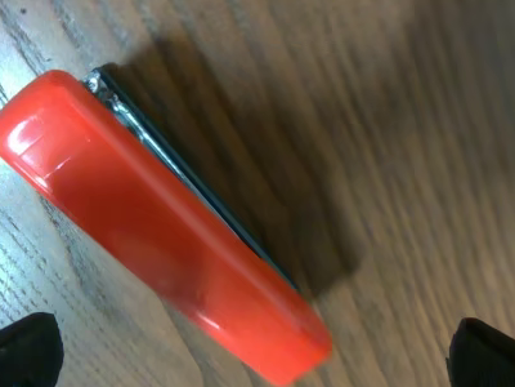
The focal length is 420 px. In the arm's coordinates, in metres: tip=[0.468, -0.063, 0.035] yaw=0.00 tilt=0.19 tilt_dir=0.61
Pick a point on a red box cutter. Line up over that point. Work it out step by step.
Red box cutter: at (97, 159)
Going straight down, the gripper lands at: (243, 313)
Gap right in the picture ≈ -0.029 m
Gap up in the picture ≈ 0.042 m
Picture right, in the arm's axes = (cos(yaw), sin(yaw)) = (cos(0.00), sin(0.00)) = (1.000, 0.000)
Picture up, in the arm's axes = (-sin(yaw), cos(yaw)) = (0.000, 1.000)
Move = gap right · picture right + gap up · picture up = -0.029 · (1.000, 0.000) + 0.042 · (0.000, 1.000) = (-0.029, 0.042) m
Target = tip + move = (0.468, -0.063) + (-0.029, 0.042) = (0.439, -0.021) m
Length of the move = √((-0.029)² + 0.042²) = 0.051 m
Lined up already (within 0.02 m)? 0.051 ≥ 0.02, so no
